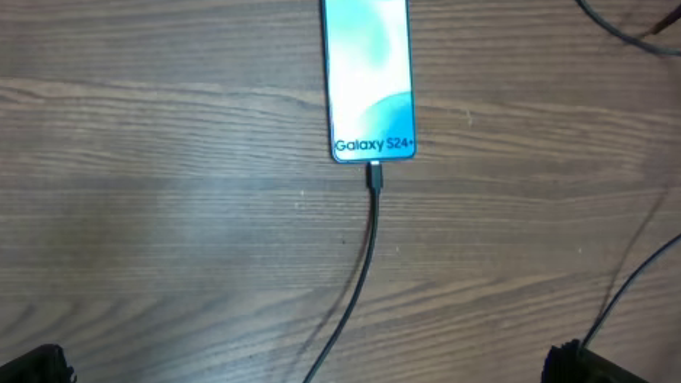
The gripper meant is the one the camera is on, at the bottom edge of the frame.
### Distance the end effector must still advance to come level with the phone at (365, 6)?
Estimated 35.3 centimetres.

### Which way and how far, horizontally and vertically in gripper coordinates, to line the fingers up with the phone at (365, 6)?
Go 5.6 centimetres to the right and 4.9 centimetres up.

